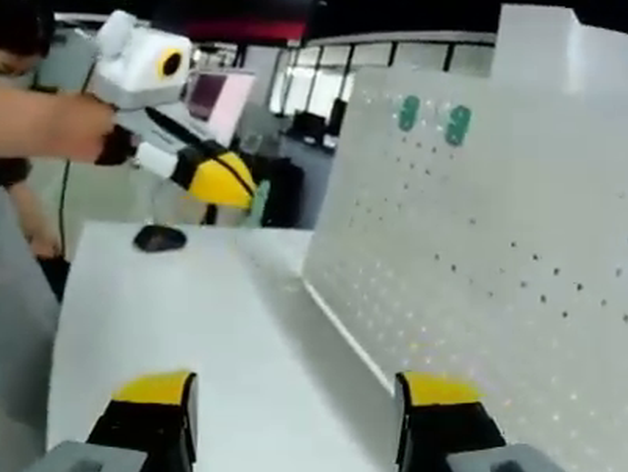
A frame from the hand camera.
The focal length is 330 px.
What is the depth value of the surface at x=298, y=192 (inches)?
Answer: That's 108.3 inches.
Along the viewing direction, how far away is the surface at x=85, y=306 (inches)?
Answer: It's about 13.9 inches away.
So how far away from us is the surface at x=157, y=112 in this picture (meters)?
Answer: The depth is 0.256 meters.
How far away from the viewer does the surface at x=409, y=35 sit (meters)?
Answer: 3.840 meters from the camera.
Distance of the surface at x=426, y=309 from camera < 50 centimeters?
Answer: Yep
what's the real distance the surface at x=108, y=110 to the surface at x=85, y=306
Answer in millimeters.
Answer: Around 271 millimeters.
